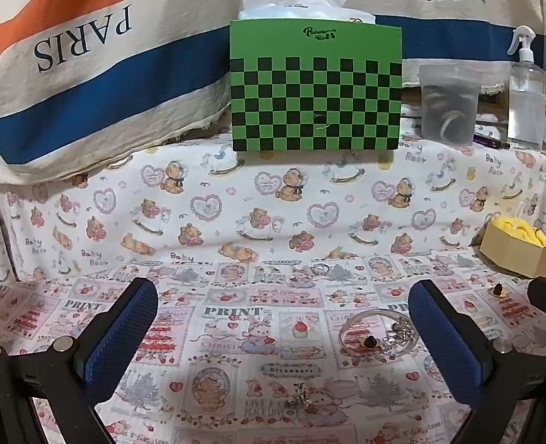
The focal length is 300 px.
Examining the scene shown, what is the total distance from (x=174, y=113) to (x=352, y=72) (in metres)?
0.200

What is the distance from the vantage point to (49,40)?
206 mm

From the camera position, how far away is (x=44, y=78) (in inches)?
8.78

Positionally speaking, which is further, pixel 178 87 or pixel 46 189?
pixel 46 189

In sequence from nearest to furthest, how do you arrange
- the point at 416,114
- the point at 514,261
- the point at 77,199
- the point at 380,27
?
the point at 380,27
the point at 514,261
the point at 77,199
the point at 416,114

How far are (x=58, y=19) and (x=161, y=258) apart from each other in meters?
0.319

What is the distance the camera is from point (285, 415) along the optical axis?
0.538ft

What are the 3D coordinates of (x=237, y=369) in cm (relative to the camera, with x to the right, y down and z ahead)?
(-2.7, 11.1, 20.2)

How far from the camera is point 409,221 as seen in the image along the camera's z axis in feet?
1.116

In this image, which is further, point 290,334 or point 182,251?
point 182,251

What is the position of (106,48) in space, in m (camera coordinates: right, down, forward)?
(-0.182, -0.181, 0.242)

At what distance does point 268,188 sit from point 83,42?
0.272 metres

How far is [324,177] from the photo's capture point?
0.318m

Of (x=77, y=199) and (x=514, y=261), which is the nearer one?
(x=514, y=261)

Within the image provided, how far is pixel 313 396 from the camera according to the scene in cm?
17.9

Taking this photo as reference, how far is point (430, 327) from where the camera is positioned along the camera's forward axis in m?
0.086

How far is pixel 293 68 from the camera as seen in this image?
250mm

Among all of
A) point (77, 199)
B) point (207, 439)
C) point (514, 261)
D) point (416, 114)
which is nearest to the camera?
point (207, 439)

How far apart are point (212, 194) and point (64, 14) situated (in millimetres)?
277

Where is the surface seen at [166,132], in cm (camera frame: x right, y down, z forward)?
(-12.4, -10.1, 31.7)

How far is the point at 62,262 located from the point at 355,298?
406 mm

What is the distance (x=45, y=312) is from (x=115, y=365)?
28.3 centimetres

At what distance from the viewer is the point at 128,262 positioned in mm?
353
